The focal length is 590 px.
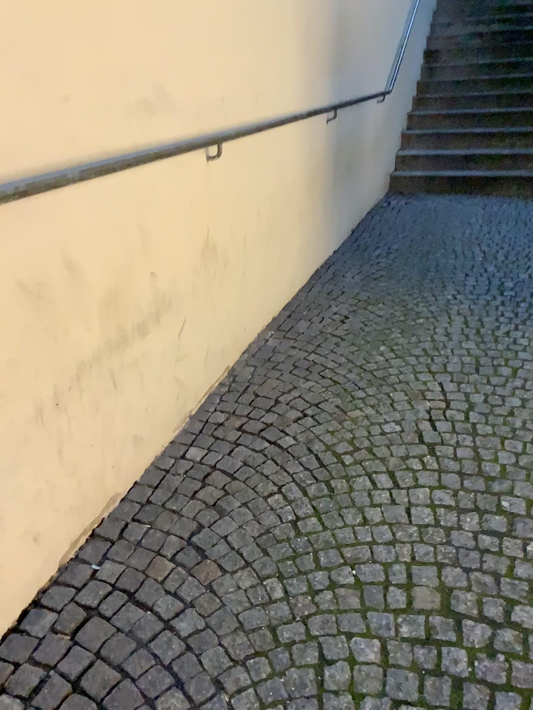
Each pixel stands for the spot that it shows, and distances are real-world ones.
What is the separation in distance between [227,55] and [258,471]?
1413 mm

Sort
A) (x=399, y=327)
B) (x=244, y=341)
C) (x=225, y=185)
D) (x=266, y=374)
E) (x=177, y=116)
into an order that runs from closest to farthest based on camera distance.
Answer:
(x=177, y=116)
(x=225, y=185)
(x=266, y=374)
(x=244, y=341)
(x=399, y=327)

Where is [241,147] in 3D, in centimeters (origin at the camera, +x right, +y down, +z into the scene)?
(-9, -77, 227)

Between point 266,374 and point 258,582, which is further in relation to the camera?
point 266,374

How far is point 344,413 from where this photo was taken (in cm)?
202

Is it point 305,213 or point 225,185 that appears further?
point 305,213

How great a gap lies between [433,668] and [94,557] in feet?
2.62

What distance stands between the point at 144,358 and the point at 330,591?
2.66ft

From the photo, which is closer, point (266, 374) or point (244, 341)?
point (266, 374)

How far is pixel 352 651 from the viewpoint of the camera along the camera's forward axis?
119cm

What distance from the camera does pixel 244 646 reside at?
119 cm

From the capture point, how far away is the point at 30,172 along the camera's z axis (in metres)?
1.20

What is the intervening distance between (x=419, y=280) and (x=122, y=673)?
2592 millimetres

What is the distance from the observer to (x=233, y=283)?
2.31 metres

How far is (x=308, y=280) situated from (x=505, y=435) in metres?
1.63

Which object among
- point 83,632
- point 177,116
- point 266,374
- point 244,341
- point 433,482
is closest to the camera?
point 83,632

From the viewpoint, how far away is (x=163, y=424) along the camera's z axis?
1851mm

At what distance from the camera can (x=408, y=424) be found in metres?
1.95

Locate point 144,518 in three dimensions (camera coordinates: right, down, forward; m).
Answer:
(-0.32, 0.45, 1.55)

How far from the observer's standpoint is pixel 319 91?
125 inches

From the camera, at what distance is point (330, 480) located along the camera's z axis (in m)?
1.68

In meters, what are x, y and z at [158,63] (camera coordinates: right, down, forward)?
(-0.30, -0.78, 1.62)

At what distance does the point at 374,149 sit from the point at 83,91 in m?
3.88
